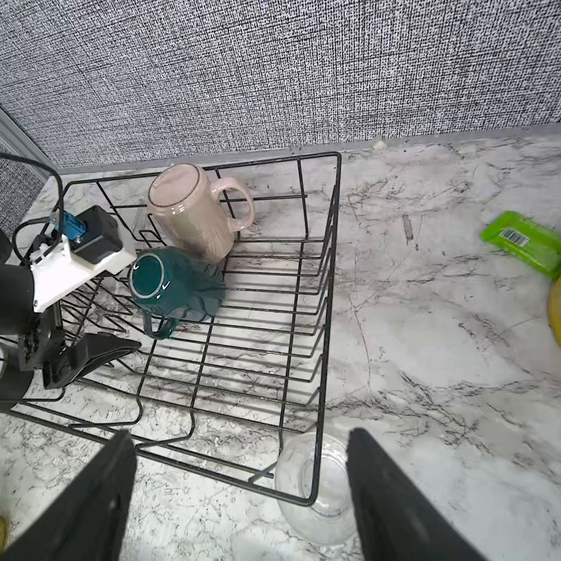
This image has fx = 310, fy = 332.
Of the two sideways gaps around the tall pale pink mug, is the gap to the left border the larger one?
no
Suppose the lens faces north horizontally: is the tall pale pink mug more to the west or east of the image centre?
west
